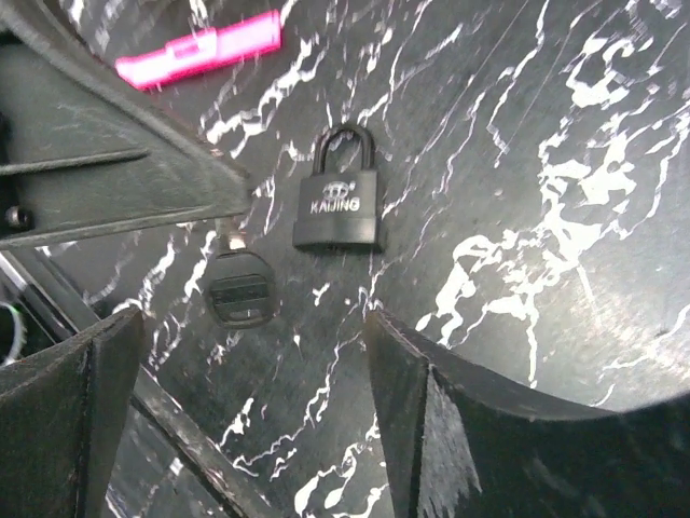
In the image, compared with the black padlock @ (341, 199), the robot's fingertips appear lower.
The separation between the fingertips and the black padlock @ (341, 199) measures 6.3 inches.
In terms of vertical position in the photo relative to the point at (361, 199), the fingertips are further down.
